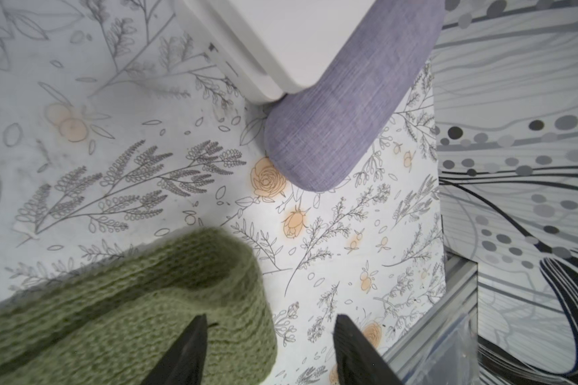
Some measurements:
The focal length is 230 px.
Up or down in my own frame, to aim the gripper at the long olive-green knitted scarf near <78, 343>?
down
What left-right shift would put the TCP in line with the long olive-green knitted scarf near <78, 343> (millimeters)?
99 mm to the left
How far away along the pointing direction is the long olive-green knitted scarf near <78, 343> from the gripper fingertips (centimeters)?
0.8 cm
